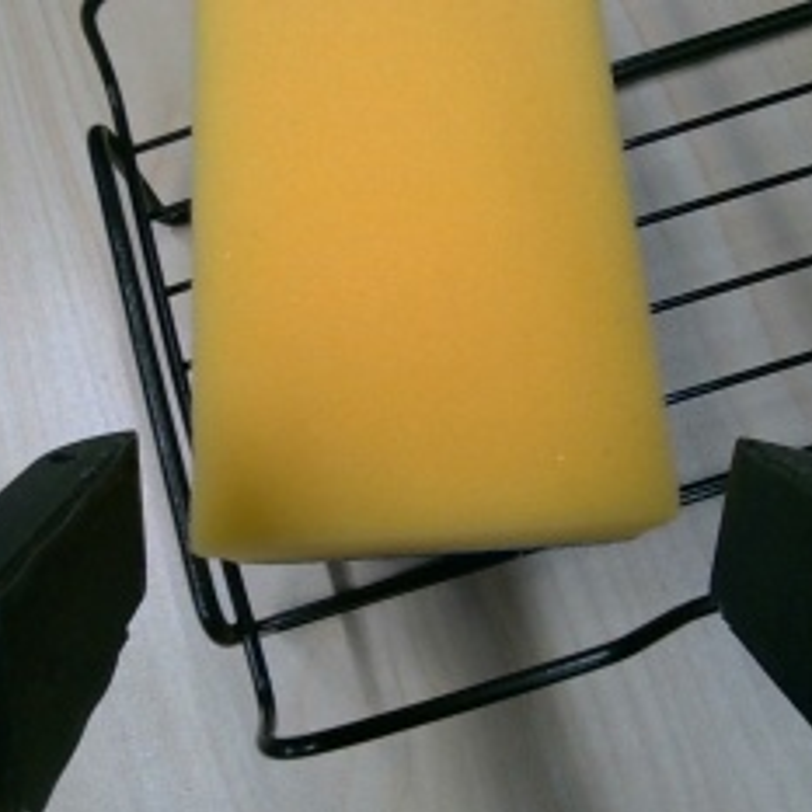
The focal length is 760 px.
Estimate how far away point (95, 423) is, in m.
0.187
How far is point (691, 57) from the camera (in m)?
0.191
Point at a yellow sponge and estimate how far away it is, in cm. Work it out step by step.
Pixel: (430, 402)
Edge pixels: (196, 280), (639, 280)
Size in the image = 639 - 196 = 443 px
Real size ≈ 6.6 cm
Distance from the camera = focal length × real size / size in the image = 760 × 6.6 / 443 = 11.3 cm
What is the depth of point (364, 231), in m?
0.112
